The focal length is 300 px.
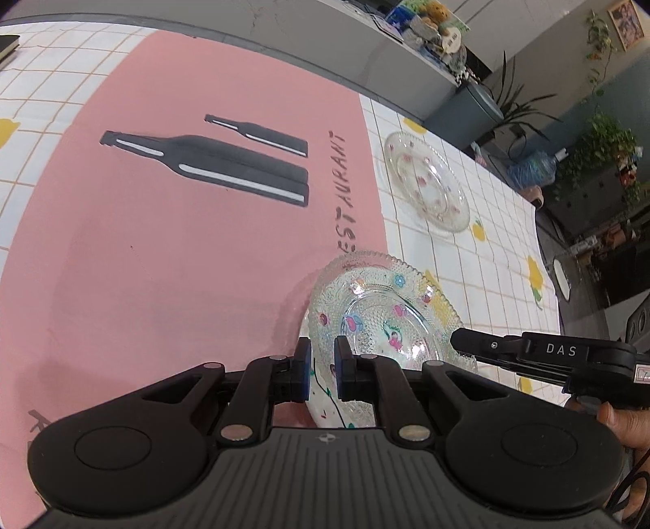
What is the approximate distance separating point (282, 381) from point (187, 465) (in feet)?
0.175

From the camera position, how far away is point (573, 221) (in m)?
2.370

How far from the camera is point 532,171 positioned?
187.7 centimetres

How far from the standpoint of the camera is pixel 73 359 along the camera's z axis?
0.382 feet

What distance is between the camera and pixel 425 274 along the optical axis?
0.293m

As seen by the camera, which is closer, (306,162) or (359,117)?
(306,162)

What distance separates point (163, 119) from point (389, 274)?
0.721ft

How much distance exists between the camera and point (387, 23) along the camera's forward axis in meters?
1.100

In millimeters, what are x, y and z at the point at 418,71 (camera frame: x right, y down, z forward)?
(443, -961, 1176)

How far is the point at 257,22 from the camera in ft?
2.975

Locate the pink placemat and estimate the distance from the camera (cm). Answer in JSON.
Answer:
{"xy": [171, 252], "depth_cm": 17.0}

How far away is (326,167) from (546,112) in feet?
7.053

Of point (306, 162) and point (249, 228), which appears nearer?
point (249, 228)

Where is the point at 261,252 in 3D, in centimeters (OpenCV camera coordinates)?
(-4.5, -1.4, 20.5)

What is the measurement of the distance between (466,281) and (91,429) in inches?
14.22

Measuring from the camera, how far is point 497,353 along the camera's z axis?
0.598 ft

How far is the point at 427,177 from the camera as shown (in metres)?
0.371

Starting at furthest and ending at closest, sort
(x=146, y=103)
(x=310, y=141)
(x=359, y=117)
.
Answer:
(x=359, y=117) > (x=310, y=141) > (x=146, y=103)
